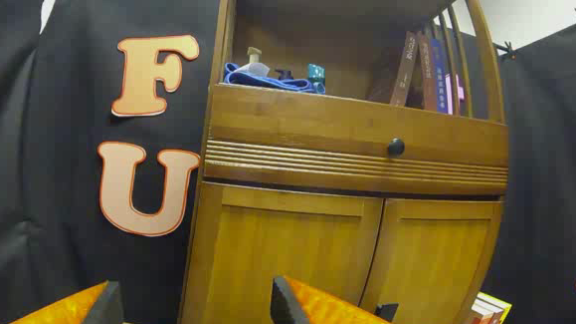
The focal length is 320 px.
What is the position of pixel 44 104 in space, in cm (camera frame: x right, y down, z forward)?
(-78.5, -21.0, 79.8)

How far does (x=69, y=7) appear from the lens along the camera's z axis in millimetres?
863

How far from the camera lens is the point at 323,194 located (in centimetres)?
45.7

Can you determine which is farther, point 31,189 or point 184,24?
point 184,24

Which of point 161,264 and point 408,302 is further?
point 161,264

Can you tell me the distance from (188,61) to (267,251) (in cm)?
75.5

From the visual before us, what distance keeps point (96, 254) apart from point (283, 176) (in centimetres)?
78.5

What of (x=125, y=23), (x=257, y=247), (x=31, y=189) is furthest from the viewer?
(x=125, y=23)

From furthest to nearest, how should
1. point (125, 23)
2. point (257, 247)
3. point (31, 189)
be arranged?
1. point (125, 23)
2. point (31, 189)
3. point (257, 247)

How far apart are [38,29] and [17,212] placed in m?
0.76

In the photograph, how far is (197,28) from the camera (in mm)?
957

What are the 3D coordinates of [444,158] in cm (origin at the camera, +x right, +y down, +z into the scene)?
(26.9, -0.2, 49.6)

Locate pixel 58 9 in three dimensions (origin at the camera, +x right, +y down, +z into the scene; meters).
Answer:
(-0.839, -0.672, 0.846)

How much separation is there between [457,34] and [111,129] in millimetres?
1061

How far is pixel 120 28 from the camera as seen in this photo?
0.91 m

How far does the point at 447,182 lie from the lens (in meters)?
0.49

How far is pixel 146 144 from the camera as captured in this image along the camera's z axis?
871mm

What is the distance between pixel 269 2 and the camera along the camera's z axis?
2.641ft

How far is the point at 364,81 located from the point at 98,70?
0.85 meters

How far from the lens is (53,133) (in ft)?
2.68

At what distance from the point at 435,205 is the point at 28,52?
1240 millimetres

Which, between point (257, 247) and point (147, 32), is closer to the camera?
point (257, 247)

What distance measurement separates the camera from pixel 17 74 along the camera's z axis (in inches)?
27.94
